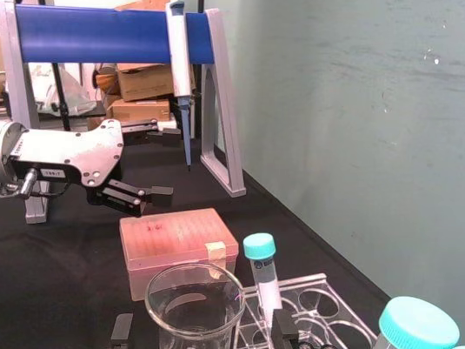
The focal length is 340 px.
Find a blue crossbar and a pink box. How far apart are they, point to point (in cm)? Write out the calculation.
Blue crossbar: pixel (57, 34), depth ≈ 43.3 cm
Pink box: pixel (160, 242), depth ≈ 35.7 cm
Offset in the image plane ≈ 29.1 cm
Depth offset = 43.3 - 35.7 = 7.6 cm
Straight-line distance = √(offset in the image plane² + depth offset²) = √(29.1² + 7.6²) = 30.1 cm
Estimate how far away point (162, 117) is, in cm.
176.9
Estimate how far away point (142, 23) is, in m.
0.462
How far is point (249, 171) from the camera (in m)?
1.457
